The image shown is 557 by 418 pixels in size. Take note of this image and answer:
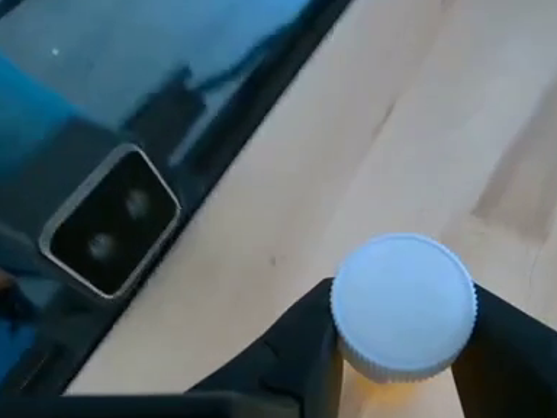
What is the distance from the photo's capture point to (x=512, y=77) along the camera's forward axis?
0.703 ft

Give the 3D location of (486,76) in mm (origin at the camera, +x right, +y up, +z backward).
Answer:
(101, 65, -217)

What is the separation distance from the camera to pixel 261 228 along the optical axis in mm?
192

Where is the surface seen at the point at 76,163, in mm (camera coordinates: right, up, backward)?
(-60, 14, -153)

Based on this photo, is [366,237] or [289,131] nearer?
[366,237]

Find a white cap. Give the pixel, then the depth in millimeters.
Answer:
(403, 306), 83 millimeters

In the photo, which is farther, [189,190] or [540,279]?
[189,190]

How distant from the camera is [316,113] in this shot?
0.219m

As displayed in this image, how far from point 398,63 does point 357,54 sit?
0.021 m

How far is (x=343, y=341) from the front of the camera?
0.273ft

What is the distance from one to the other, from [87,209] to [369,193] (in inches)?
4.08

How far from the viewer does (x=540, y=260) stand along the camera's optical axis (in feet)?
0.547

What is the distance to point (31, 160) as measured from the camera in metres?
0.157

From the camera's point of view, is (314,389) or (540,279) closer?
(314,389)

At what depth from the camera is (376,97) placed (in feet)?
0.719

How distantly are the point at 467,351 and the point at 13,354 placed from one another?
0.542ft

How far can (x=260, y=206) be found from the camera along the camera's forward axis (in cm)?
19.8

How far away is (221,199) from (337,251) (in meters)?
0.055
